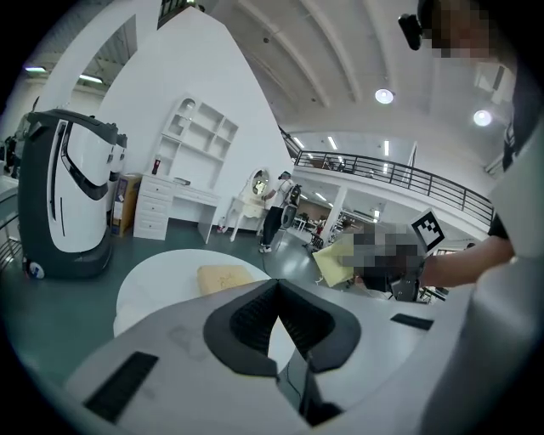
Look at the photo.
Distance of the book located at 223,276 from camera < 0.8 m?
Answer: Yes
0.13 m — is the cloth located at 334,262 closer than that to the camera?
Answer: No
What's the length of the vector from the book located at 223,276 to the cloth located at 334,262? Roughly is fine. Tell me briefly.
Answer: I'd say 0.3 m.
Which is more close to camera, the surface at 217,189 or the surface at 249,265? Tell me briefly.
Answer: I'd say the surface at 249,265.
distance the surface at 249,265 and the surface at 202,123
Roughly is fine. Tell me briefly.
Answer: Around 2.2 m, point to point.
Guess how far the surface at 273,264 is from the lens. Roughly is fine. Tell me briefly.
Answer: Close to 2.1 m.
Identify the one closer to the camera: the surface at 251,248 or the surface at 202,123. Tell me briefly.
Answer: The surface at 202,123 is nearer.
